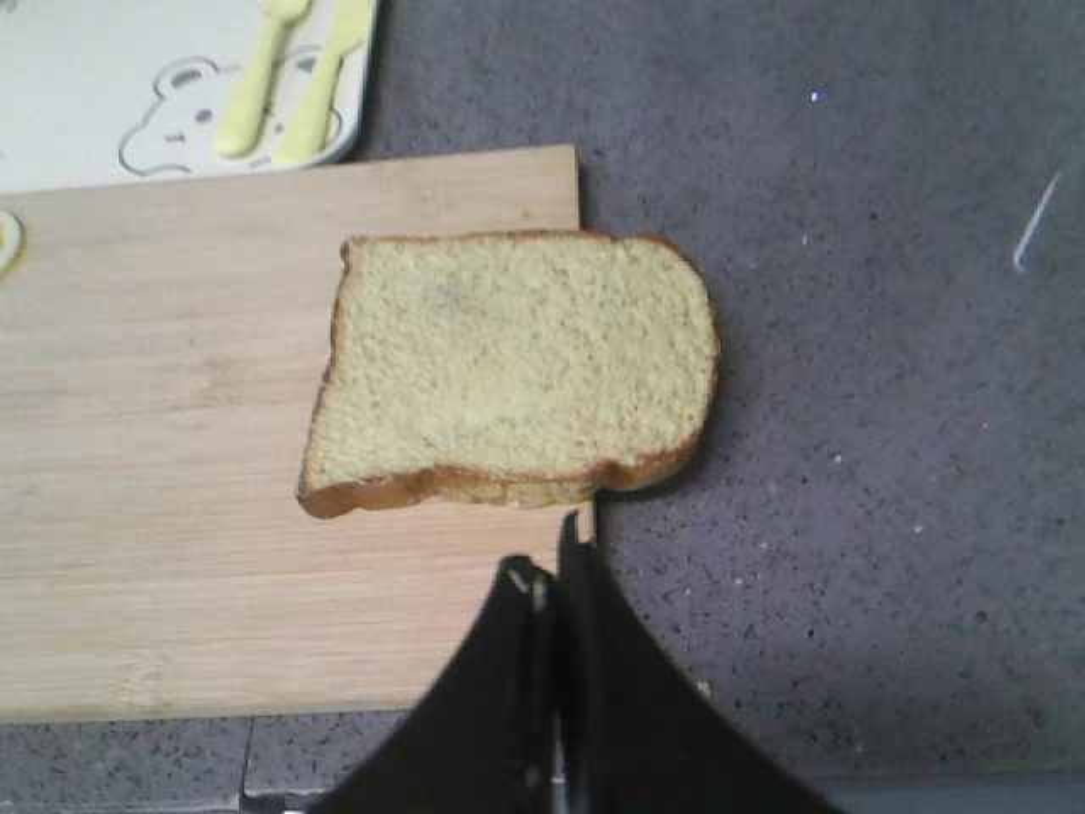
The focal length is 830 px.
Q: Should a centred tool travel away from or towards the left side of the frame to grab the cutting board at (172, 585)?
A: Towards
Q: Pushing it away from the image centre, which direction does the cutting board at (172, 585) go: left or right?
A: Left
